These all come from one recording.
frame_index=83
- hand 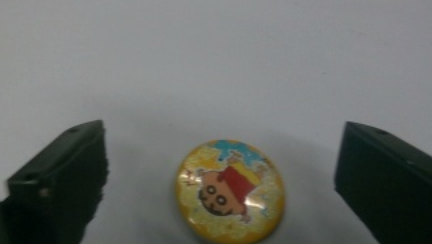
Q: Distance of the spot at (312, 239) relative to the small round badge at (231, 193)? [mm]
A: About 36 mm, straight-line.
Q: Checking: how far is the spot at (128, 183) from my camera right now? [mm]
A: Its depth is about 121 mm.
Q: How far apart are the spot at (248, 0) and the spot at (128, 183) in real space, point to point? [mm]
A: The distance is about 143 mm.
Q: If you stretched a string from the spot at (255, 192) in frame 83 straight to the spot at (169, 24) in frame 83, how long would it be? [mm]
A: Somewhere around 113 mm.
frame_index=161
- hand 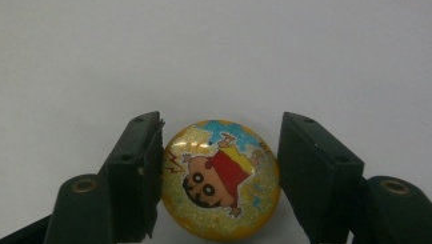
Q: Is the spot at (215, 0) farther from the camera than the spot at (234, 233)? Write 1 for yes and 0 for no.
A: 1
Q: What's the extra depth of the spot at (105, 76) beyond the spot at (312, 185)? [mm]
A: It's 75 mm farther away.
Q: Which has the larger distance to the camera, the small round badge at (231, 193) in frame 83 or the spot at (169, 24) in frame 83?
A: The spot at (169, 24) in frame 83 is deeper.
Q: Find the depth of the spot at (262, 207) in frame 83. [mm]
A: Roughly 118 mm.
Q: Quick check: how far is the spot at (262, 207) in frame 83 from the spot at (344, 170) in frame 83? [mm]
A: Somewhere around 38 mm.
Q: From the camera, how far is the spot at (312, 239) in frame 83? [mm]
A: 118 mm or so.
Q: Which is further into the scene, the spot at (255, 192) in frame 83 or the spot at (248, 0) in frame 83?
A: The spot at (248, 0) in frame 83 sits farther back.
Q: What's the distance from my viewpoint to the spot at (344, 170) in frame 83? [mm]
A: 94 mm from the camera.
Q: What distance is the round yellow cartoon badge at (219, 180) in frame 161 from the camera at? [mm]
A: 86 mm, roughly.
